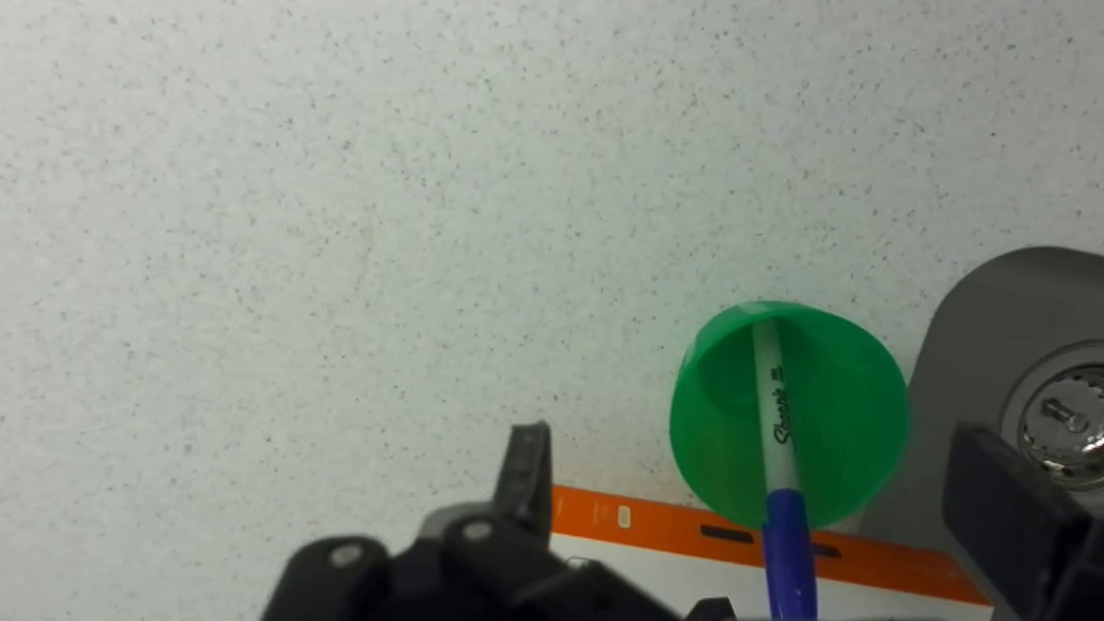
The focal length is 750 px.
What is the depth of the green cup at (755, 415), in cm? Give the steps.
Real size ≈ 7.7 cm
Endpoints: (670, 415), (909, 415)
Size in the image = 909 − 670 = 239 px
Distance from the camera = focal length × real size / size in the image = 750 × 7.7 / 239 = 24.2 cm
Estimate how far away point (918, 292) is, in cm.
31.3
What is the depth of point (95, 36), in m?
0.300
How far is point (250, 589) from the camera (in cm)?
36.9
